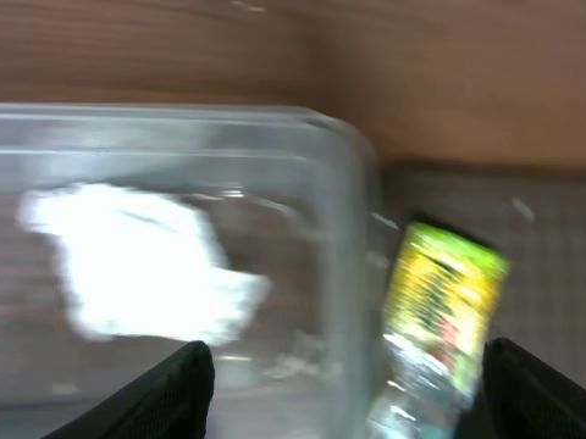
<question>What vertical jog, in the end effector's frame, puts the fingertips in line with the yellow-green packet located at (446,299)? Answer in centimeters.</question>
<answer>down 7.3 cm</answer>
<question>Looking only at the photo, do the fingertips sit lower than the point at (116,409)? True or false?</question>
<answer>false</answer>
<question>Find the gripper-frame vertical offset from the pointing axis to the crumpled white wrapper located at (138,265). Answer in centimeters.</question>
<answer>down 3.6 cm</answer>
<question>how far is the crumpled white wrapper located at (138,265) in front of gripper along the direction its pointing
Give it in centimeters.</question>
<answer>9.8 cm</answer>
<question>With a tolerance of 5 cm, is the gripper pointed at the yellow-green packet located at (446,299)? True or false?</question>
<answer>false</answer>
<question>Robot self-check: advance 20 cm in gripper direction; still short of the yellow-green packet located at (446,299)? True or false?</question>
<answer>false</answer>
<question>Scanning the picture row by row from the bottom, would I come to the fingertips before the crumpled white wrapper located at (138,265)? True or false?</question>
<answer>true</answer>
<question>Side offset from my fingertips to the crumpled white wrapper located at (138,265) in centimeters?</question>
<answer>left 10.6 cm</answer>
